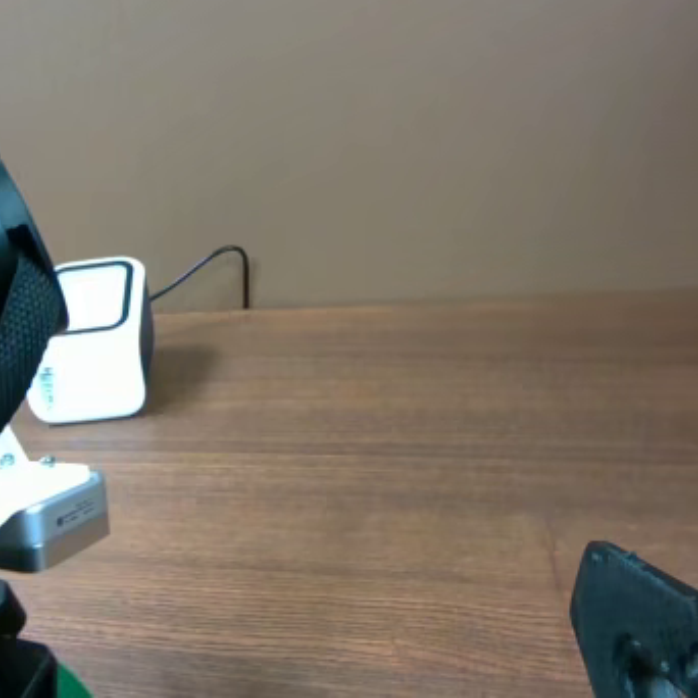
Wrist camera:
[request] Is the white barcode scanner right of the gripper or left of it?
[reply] Left.
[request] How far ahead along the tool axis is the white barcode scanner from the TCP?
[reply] 0.352 m.
